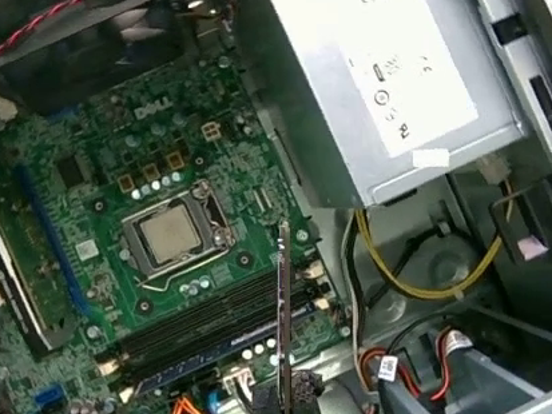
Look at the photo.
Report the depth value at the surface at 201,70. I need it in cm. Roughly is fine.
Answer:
about 36cm
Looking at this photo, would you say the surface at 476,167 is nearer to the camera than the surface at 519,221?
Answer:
nope
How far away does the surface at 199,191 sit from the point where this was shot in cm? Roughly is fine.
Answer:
about 36cm
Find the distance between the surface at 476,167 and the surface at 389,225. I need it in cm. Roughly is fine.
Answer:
about 8cm
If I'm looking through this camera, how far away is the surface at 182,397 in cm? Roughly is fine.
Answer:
about 34cm
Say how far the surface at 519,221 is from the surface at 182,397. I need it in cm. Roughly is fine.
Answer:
about 23cm
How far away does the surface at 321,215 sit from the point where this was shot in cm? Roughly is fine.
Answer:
about 38cm
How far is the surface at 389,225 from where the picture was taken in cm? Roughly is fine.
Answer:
about 39cm
